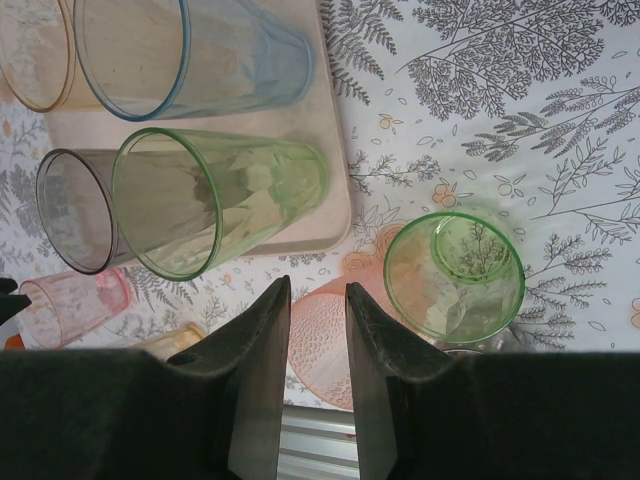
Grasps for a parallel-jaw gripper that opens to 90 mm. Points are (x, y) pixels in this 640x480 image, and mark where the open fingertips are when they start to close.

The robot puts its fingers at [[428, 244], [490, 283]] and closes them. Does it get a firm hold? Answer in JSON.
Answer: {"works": false, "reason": "misses"}

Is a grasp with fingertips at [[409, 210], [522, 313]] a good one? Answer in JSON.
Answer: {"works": true}

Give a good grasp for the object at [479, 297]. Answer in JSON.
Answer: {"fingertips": [[393, 225], [533, 306]]}

